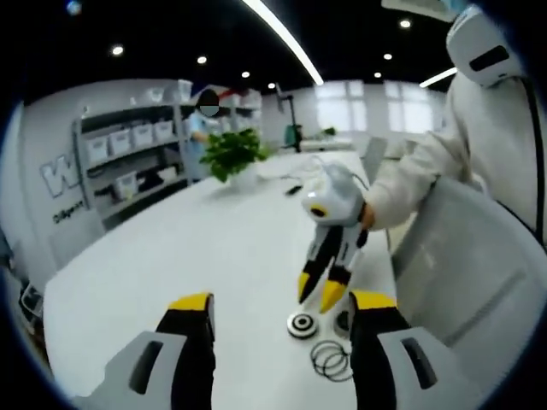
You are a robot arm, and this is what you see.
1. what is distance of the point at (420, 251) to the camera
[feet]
0.8 feet
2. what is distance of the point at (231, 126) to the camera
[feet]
11.0 feet
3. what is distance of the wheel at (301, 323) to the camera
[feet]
0.7 feet
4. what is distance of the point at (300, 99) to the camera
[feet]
14.4 feet
